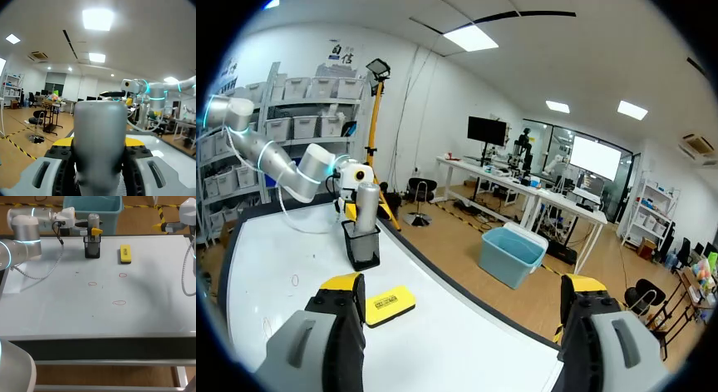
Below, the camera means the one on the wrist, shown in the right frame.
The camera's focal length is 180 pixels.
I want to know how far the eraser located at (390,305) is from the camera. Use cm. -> Around 25.4 centimeters
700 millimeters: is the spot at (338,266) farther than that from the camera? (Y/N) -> N
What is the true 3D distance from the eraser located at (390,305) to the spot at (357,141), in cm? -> Around 242.1 centimeters
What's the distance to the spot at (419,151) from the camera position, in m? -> Around 2.972 meters
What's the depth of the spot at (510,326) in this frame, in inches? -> Around 10.5 inches
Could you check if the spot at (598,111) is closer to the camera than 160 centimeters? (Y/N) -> N
